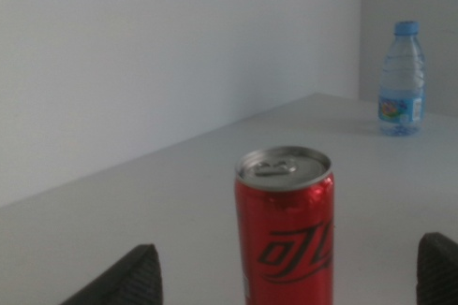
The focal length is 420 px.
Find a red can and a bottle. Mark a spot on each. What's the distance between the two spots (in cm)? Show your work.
Red can: at (283, 226), depth ≈ 20.5 cm
Bottle: at (402, 77), depth ≈ 60.0 cm
Gap in the image plane ≈ 22.9 cm
Depth gap = 60.0 - 20.5 = 39.5 cm
Total distance = √(gap in the image plane² + depth gap²) = √(22.9² + 39.5²) = 45.7 cm
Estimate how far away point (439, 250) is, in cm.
10.4
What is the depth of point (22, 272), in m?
0.399
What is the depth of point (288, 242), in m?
0.210
